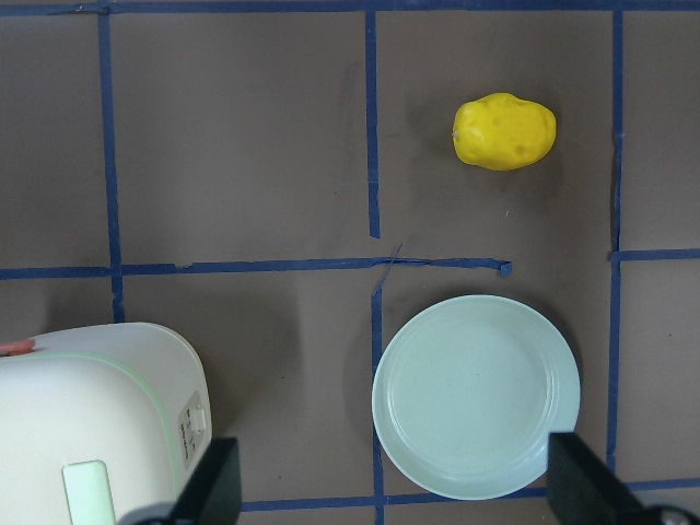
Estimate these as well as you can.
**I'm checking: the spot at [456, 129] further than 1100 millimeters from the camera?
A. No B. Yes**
A

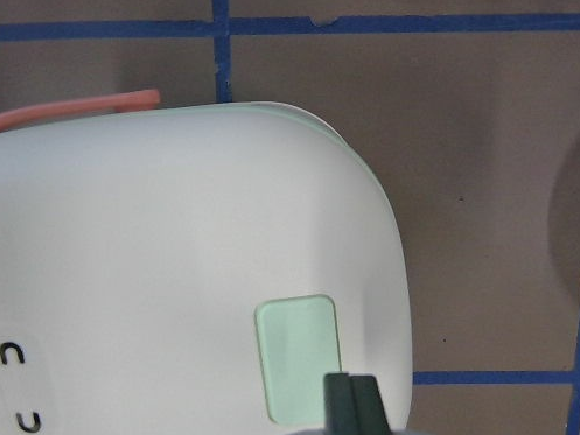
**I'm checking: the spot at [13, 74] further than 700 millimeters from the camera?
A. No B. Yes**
A

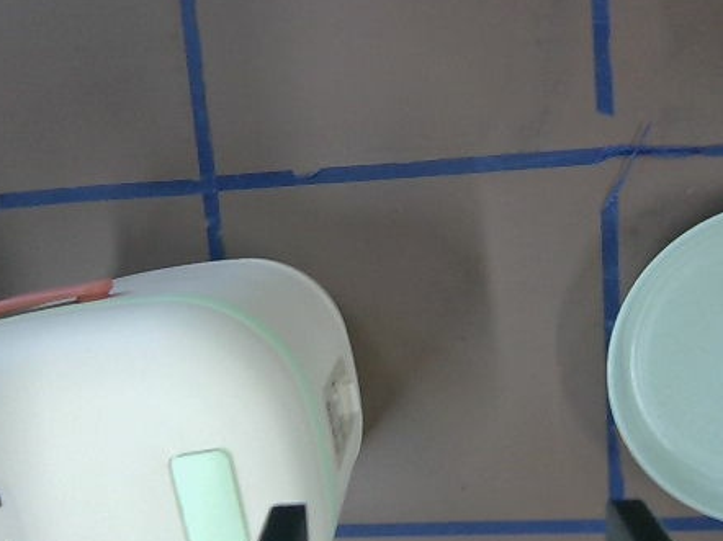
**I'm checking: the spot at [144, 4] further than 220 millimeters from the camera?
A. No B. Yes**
B

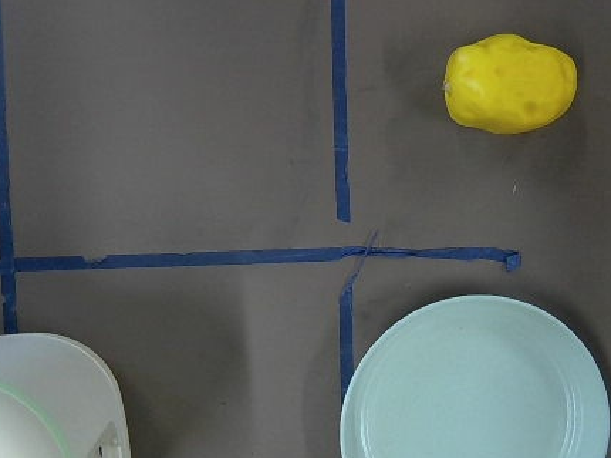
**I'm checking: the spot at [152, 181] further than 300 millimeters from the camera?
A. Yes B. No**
A

